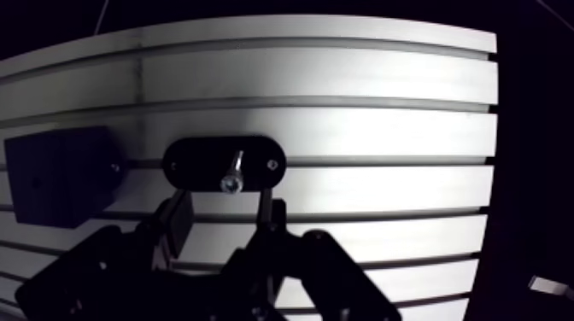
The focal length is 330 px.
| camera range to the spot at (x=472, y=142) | 266 mm. |
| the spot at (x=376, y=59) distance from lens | 255 mm. |
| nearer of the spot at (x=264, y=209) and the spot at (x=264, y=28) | The spot at (x=264, y=209). |
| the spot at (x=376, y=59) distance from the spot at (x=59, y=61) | 300 mm. |
